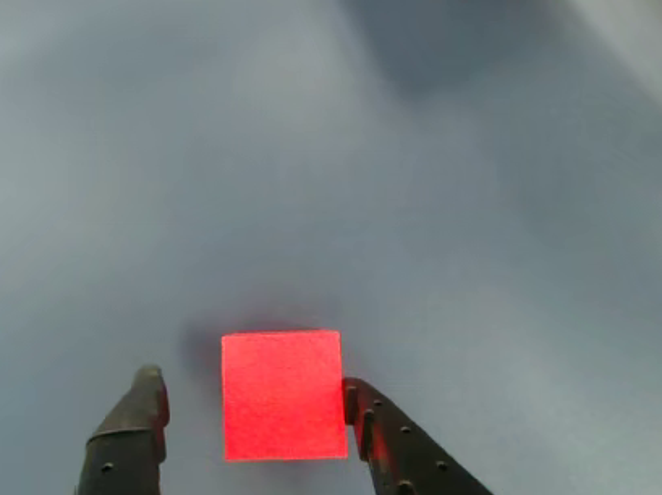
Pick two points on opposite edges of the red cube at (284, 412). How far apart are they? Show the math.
Actual size ≈ 3.4 cm
Edge pixels: (281, 332), (286, 460)
Size in pixels = √((286 − 281)² + (460 − 332)²) = 128 px
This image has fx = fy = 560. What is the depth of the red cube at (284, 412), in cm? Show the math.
Distance = focal length × actual size / size in pixels = 560 × 3.4 / 128 = 14.9 cm
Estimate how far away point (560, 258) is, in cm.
19.3
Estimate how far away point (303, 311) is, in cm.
19.3
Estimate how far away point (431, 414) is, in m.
0.186
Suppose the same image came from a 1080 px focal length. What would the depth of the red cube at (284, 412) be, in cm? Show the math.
Distance = focal length × actual size / size in pixels = 1080 × 3.4 / 128 = 28.7 cm
